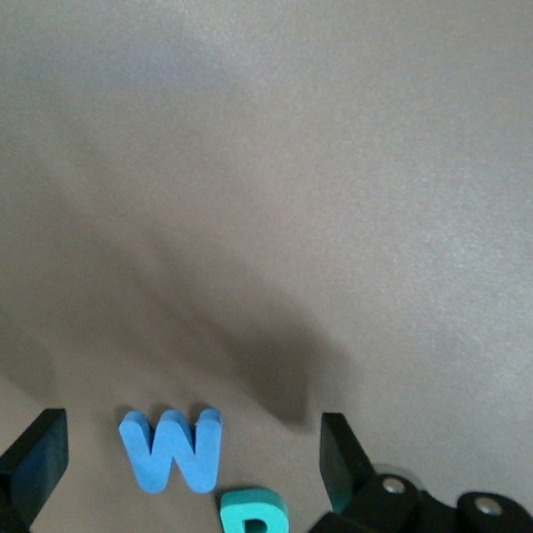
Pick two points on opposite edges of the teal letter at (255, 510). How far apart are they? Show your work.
Real size ≈ 2.5 cm
Opposite edges: (219, 510), (287, 510)
Size in pixels = 287 - 219 = 68 px
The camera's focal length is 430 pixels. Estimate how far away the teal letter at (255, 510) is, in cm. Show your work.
Distance = focal length * real size / size in pixels = 430 * 2.5 / 68 = 15.8 cm
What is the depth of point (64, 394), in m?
0.164
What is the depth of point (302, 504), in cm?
16.5
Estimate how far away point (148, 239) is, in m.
0.147
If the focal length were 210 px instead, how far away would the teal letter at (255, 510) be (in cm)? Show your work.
Distance = focal length * real size / size in pixels = 210 * 2.5 / 68 = 7.7 cm
